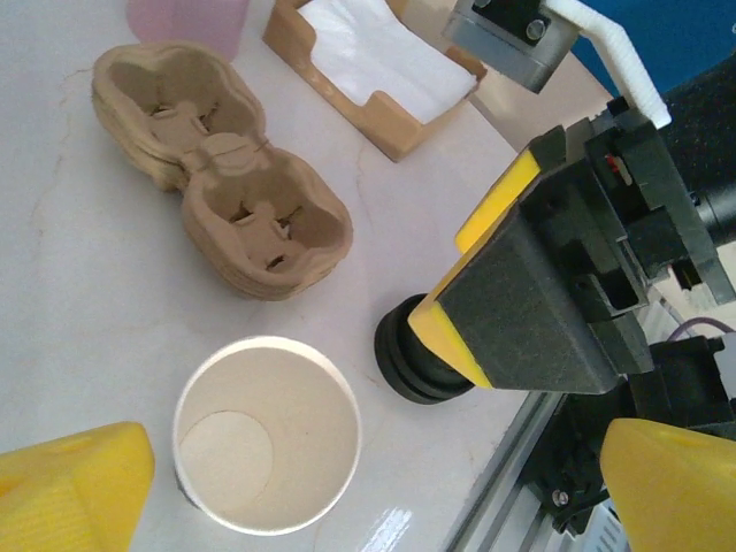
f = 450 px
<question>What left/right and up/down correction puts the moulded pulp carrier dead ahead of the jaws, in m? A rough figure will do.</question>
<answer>left: 0.11 m and up: 0.00 m</answer>
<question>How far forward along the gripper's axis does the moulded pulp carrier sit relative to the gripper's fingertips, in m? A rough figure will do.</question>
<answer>0.24 m</answer>
